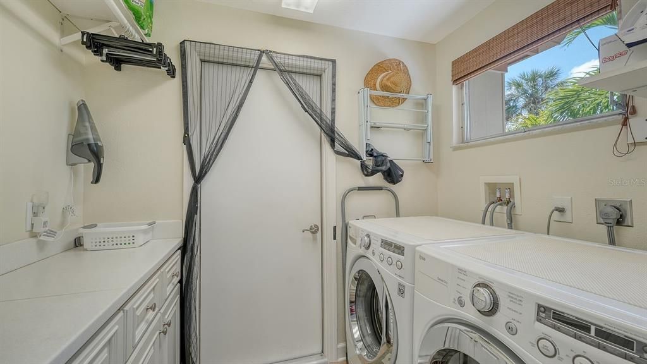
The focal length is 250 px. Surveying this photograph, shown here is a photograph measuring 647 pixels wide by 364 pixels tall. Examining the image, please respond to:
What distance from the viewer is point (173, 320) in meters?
1.34

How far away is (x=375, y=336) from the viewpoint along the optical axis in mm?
1454

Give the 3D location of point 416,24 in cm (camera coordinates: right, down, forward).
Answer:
(70, -118, 187)

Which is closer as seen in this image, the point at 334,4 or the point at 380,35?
the point at 334,4

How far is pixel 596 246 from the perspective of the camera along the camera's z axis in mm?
1002

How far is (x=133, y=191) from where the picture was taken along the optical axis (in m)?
1.50

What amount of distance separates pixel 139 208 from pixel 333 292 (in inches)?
54.6

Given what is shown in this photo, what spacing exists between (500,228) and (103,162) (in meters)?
2.27

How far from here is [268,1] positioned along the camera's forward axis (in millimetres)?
1608

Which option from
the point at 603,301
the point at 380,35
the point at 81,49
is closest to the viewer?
the point at 603,301

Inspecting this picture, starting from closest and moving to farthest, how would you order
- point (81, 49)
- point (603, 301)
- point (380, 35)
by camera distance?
point (603, 301) → point (81, 49) → point (380, 35)

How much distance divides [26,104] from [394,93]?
2022 millimetres

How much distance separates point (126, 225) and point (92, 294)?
85 centimetres

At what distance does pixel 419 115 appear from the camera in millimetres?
2086

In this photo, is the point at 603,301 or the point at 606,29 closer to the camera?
the point at 603,301

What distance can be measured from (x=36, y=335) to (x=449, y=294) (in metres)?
1.09

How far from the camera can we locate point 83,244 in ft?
4.25

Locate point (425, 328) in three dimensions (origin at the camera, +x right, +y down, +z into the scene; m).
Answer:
(0.38, 0.54, 0.92)

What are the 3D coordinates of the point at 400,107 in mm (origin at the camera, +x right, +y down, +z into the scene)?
(627, -611, 2027)

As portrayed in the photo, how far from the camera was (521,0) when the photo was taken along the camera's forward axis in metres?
1.46

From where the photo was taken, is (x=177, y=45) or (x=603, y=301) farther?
(x=177, y=45)

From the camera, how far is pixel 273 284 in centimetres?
179

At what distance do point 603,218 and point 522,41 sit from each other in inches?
40.9
